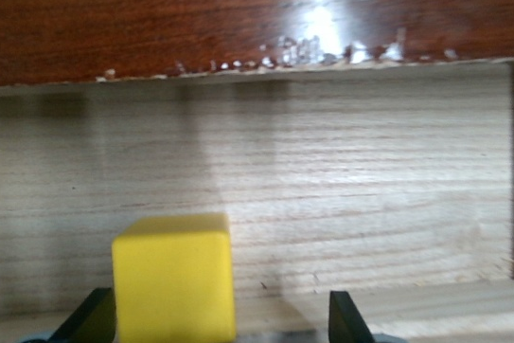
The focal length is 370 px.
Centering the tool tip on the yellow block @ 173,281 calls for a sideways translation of 2.1cm left.
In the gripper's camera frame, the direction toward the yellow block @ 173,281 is up.
